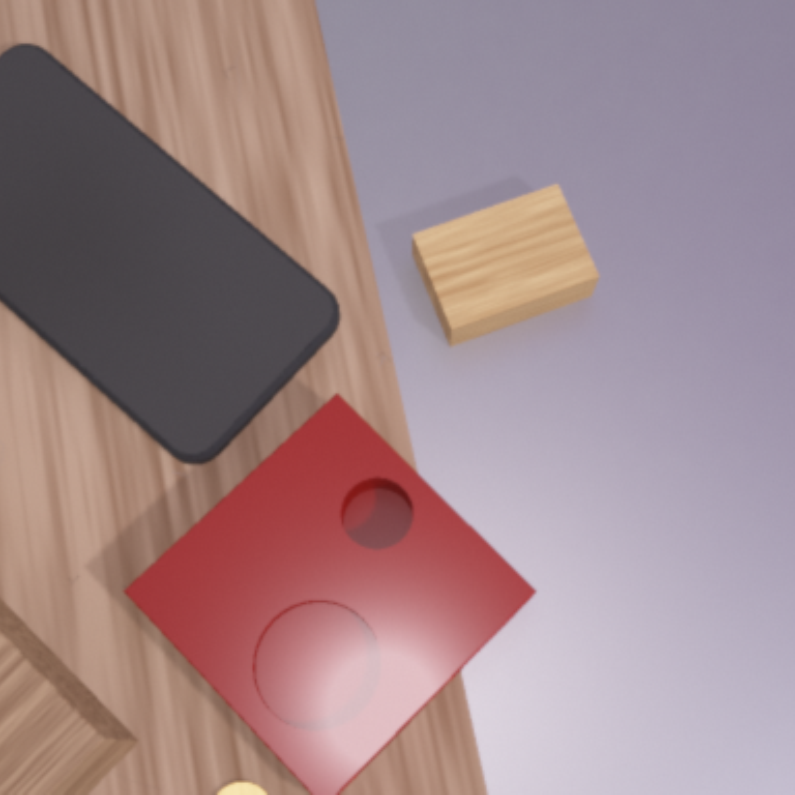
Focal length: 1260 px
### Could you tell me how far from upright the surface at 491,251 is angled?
90 degrees.

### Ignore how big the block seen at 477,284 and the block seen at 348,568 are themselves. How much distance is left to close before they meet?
0.04 meters.

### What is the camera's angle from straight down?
16 degrees.

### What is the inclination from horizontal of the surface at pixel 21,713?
0 degrees.

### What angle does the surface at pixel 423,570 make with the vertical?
90 degrees.

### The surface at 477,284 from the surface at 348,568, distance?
0.10 meters.

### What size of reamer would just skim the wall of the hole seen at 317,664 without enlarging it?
0.04 meters.

